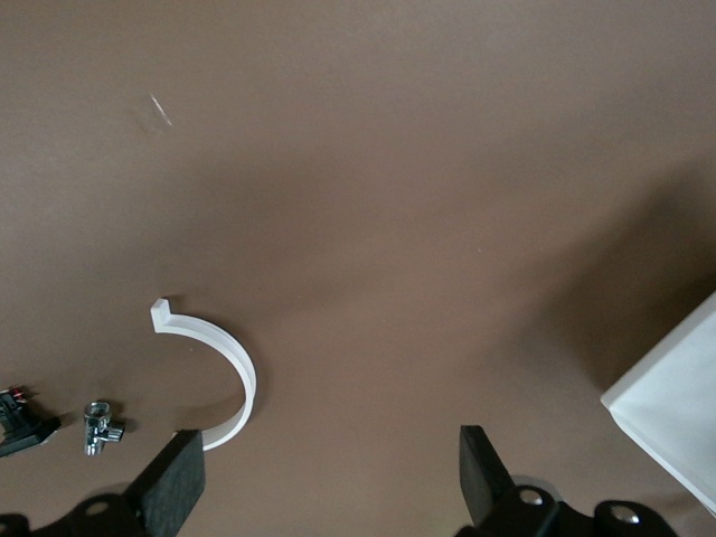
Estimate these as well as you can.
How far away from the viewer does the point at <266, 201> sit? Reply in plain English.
Seen from the camera, the point at <266, 201> lies at a depth of 38.7 centimetres.
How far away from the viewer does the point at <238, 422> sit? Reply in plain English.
Seen from the camera, the point at <238, 422> lies at a depth of 45.7 centimetres.
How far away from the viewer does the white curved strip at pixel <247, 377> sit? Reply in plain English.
Seen from the camera, the white curved strip at pixel <247, 377> lies at a depth of 43.8 centimetres.
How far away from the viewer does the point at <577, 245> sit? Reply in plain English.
Seen from the camera, the point at <577, 245> lies at a depth of 42.7 centimetres.
